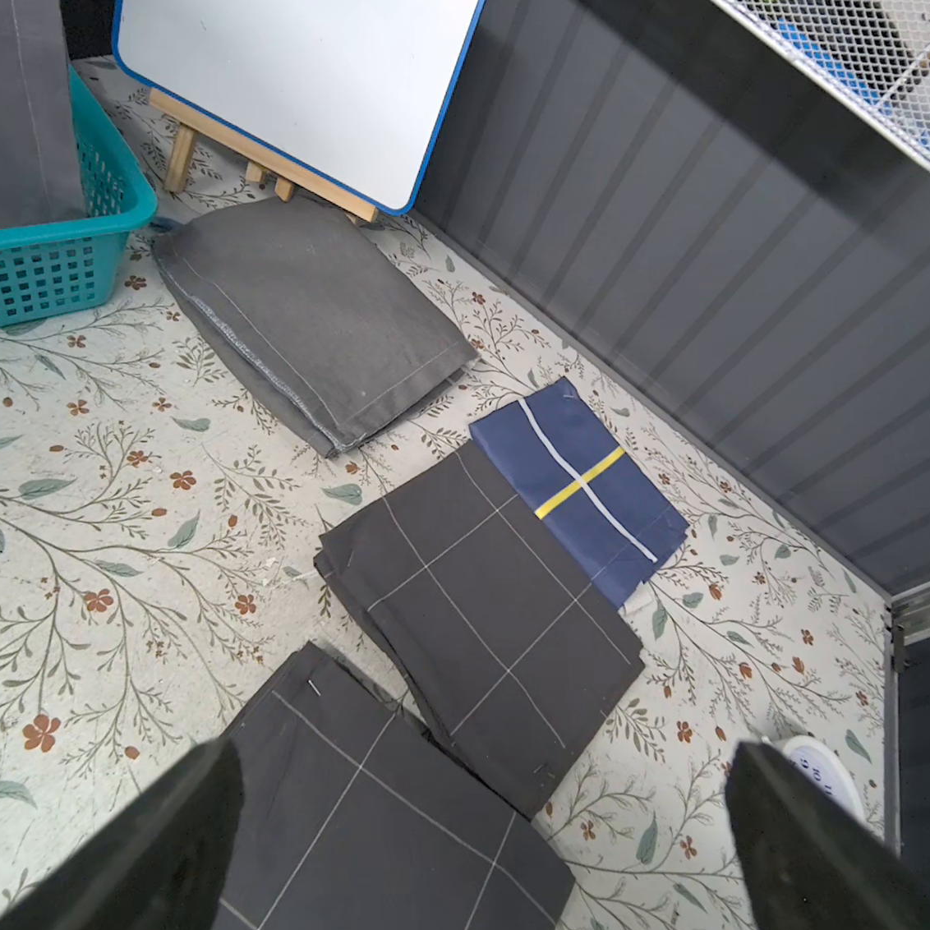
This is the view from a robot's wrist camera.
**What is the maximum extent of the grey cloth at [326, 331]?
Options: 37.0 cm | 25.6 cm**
25.6 cm

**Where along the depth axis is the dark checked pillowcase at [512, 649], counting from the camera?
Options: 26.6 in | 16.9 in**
16.9 in

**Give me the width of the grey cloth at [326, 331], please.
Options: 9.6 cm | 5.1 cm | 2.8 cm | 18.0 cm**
18.0 cm

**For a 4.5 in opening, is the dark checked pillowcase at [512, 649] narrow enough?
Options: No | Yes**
No

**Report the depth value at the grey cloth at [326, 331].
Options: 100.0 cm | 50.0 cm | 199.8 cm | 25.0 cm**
50.0 cm

